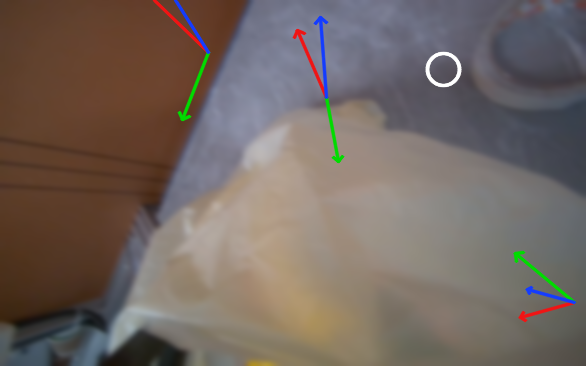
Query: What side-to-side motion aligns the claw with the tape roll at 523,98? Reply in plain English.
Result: Close to 7.7 inches right.
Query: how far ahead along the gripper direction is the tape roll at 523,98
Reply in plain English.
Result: 4.4 inches along the approach axis.
